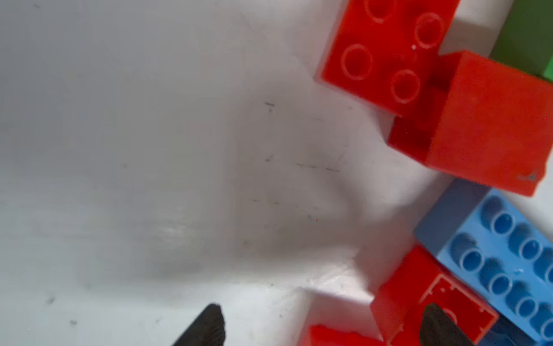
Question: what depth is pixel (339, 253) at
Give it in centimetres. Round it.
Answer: 12 cm.

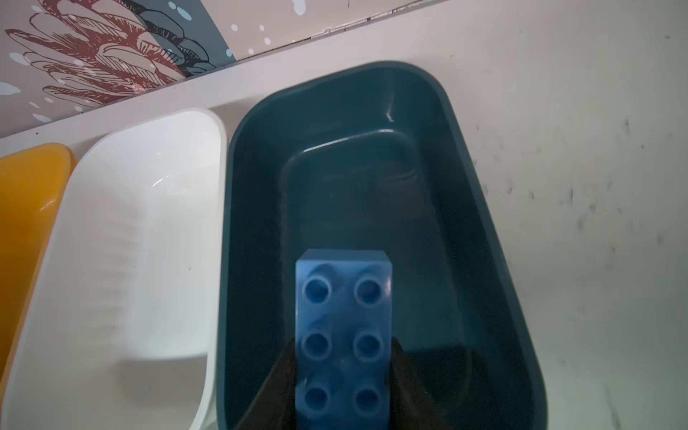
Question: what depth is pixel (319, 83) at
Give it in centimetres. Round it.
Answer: 19 cm.

